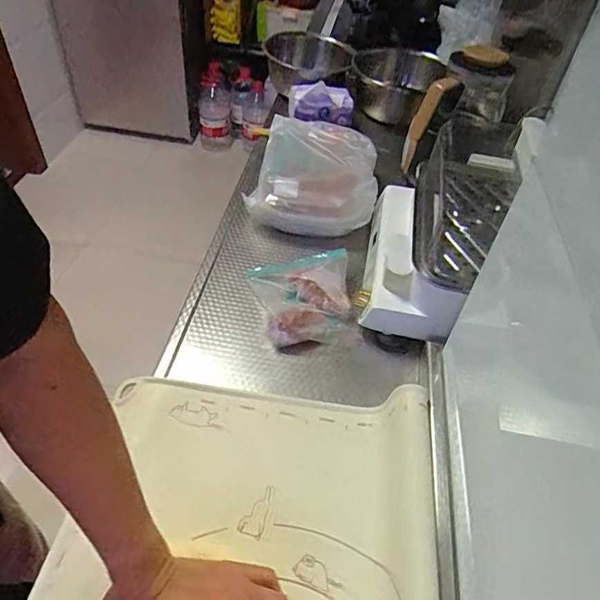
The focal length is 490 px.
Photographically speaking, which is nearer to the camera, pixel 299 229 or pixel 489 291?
pixel 489 291

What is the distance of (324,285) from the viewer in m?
0.717

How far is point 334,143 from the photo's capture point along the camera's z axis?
36.01 inches

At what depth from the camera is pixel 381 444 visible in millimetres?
570

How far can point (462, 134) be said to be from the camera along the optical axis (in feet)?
2.640

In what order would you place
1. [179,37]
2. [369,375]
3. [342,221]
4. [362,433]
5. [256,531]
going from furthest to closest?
[179,37] → [342,221] → [369,375] → [362,433] → [256,531]

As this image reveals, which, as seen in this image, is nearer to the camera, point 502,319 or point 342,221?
point 502,319

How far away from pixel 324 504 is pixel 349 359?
0.670 ft

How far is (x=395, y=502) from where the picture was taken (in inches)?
20.48

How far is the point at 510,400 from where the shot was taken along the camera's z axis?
0.712 m

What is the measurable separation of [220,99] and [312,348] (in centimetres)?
206.9

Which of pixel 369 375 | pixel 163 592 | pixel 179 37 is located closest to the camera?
pixel 163 592

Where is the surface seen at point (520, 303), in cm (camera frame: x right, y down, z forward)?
(36.6, 0.6, 80.8)

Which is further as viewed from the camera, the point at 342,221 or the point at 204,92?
the point at 204,92

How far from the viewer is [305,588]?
0.480 metres

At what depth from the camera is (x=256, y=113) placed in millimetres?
2348

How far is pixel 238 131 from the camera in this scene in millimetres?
2336

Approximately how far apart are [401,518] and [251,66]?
2.243 metres

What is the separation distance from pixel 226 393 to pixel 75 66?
7.986ft

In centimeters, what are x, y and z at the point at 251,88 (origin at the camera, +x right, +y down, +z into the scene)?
(-23.1, -99.9, 230.7)

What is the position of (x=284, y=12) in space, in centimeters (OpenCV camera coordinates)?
(-6.8, -125.7, 213.4)

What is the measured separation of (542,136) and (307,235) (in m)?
0.382

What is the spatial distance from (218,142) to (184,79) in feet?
1.175
